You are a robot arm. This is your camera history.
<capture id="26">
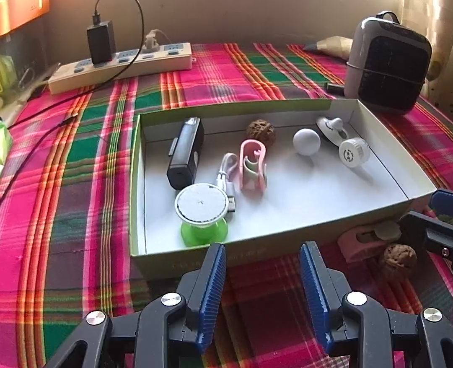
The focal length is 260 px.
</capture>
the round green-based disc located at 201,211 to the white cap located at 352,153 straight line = 15.1 centimeters
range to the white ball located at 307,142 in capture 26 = 22.5 centimeters
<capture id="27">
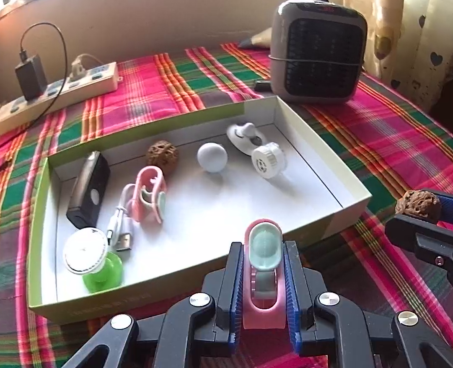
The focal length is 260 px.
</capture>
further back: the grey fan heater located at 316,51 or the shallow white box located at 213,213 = the grey fan heater
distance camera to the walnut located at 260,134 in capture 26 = 22.4 centimeters
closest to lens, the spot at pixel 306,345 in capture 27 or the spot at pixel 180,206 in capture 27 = the spot at pixel 306,345 in capture 27
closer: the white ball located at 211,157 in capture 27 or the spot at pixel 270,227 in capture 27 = the spot at pixel 270,227 in capture 27
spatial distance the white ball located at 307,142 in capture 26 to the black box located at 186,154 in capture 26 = 10.9 centimeters
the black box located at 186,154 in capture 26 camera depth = 19.5 centimeters
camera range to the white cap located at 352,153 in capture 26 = 21.5 centimeters
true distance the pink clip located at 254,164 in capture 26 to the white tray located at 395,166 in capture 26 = 14.2 centimeters
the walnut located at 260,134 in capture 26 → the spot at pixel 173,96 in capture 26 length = 14.8 centimeters
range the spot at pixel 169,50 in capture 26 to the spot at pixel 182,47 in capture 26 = 2.5 centimeters
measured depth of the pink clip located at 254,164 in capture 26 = 21.0 centimeters
